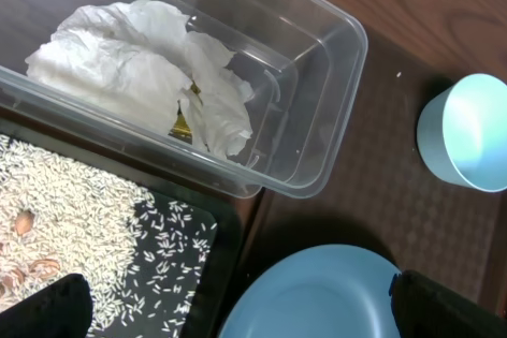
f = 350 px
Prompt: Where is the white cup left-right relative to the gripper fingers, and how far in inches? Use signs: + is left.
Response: -10.5

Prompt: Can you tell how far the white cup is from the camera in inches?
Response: 15.4

